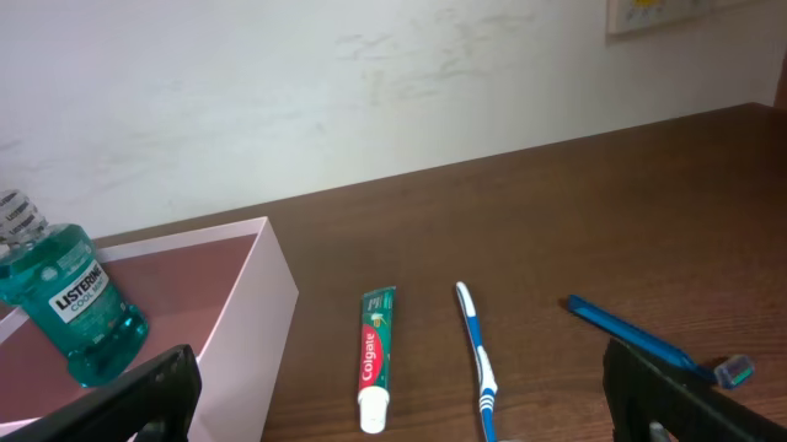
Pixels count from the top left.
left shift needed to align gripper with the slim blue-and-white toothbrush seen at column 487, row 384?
no
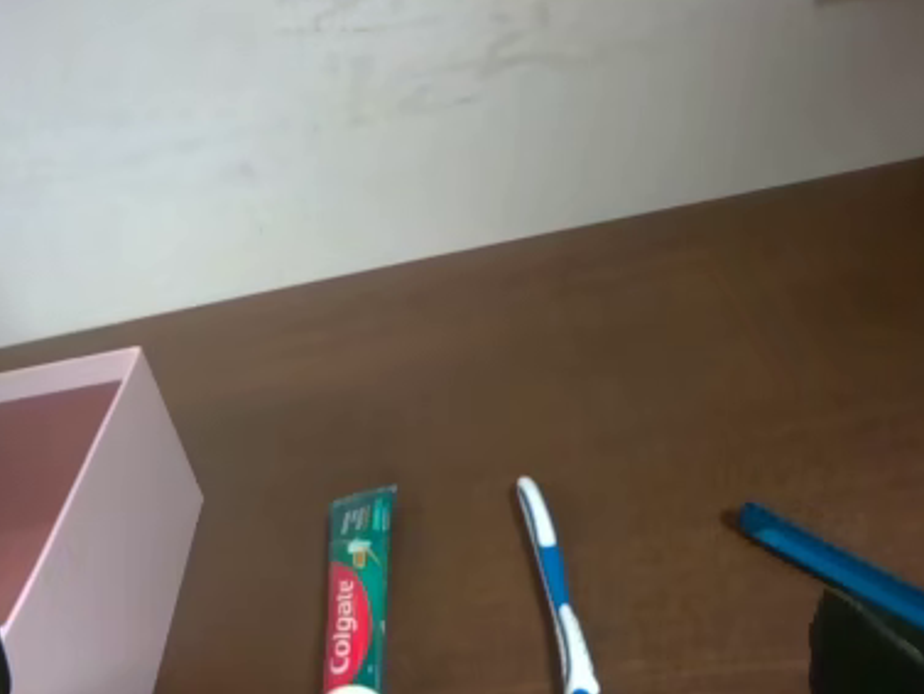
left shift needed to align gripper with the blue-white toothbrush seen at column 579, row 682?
no
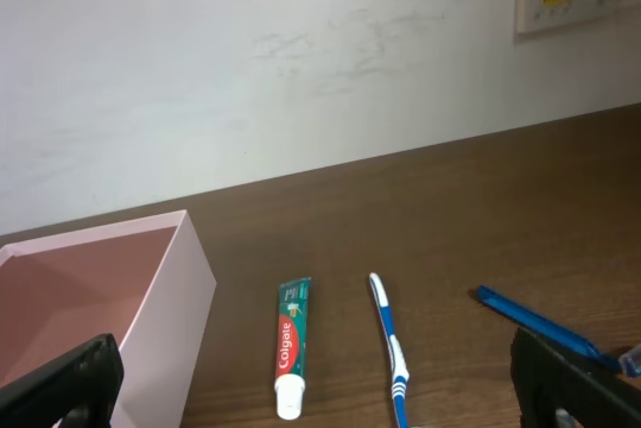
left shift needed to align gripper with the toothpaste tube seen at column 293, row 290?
yes
